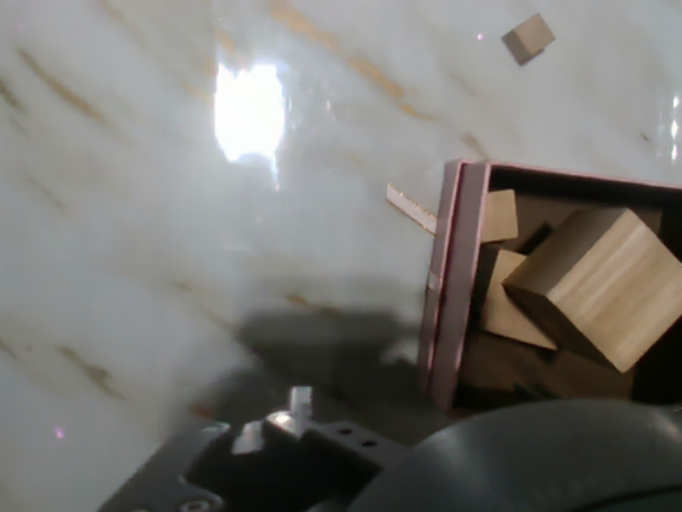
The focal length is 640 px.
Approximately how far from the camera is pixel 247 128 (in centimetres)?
40.8

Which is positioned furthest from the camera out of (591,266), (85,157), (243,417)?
(243,417)

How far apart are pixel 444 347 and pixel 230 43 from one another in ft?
0.754

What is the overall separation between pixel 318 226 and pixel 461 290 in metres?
0.104

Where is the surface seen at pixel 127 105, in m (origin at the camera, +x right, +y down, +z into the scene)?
(-0.134, -0.094, 0.399)

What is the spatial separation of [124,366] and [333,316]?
14.0 cm

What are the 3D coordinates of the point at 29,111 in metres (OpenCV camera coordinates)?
(-0.194, -0.090, 0.392)

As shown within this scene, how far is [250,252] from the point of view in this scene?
41.5cm

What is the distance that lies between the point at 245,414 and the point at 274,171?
0.162 meters

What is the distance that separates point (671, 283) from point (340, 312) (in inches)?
7.55

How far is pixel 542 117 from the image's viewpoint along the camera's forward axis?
0.429 metres

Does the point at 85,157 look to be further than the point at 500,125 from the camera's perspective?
No

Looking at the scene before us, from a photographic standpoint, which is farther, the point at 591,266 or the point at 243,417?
the point at 243,417

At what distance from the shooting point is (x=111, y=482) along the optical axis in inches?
16.51

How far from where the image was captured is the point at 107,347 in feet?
1.343

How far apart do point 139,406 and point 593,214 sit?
0.299 metres

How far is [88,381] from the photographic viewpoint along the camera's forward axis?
41.0cm

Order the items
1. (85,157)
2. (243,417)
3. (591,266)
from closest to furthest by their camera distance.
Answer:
(591,266) < (85,157) < (243,417)

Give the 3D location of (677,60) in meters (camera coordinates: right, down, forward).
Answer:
(0.220, -0.128, 0.436)

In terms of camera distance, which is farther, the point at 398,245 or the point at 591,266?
the point at 398,245

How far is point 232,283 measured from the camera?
41.5cm

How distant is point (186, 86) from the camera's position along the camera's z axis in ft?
1.318

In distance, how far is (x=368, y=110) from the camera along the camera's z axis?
0.416m
